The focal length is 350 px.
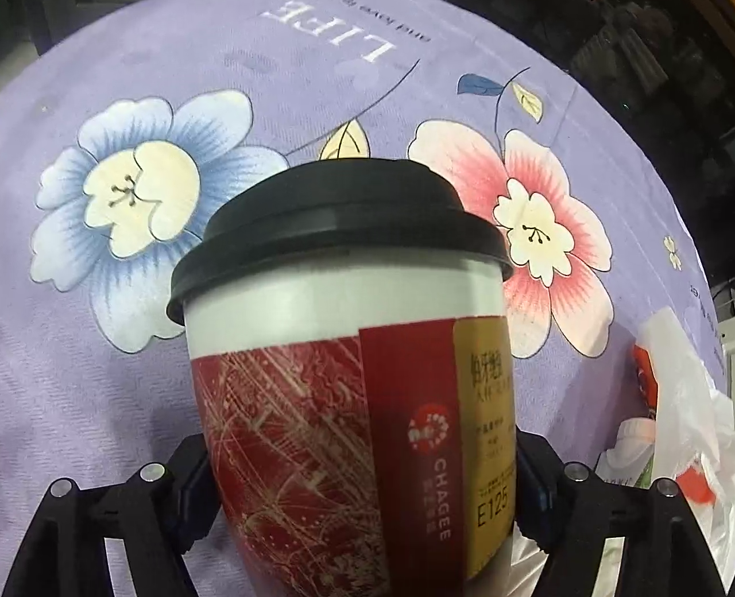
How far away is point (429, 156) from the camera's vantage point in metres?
0.184

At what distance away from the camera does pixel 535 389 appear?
0.518 feet

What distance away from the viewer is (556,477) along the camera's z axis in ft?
0.225

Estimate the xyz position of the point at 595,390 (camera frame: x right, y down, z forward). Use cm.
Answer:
(13.3, 5.3, 16.9)

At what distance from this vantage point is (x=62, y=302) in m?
0.109

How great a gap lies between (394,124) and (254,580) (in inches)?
8.39

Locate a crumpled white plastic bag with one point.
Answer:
(691, 437)

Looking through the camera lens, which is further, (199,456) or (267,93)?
(267,93)

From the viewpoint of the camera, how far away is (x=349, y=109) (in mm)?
180

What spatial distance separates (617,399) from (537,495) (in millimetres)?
159

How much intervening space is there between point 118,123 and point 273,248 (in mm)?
171

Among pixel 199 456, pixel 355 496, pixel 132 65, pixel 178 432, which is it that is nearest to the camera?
pixel 355 496

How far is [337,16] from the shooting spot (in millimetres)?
214

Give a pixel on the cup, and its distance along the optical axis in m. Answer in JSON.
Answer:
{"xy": [352, 425], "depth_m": 0.054}

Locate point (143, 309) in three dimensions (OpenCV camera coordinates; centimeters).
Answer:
(-8.9, 0.4, 12.0)

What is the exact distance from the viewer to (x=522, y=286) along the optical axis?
0.572 ft

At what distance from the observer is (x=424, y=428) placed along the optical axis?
55 millimetres

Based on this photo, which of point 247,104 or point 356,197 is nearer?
point 356,197

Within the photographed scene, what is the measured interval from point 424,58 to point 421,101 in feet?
0.194
